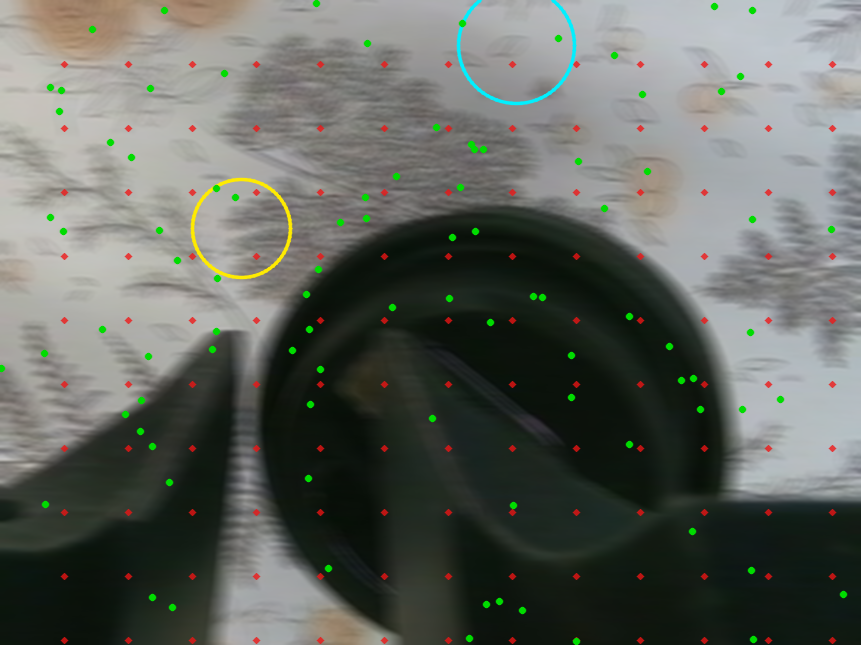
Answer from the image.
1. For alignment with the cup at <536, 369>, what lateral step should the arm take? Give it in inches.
Right by 1.5 inches.
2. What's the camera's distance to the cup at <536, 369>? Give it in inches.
Approximately 5.7 inches.
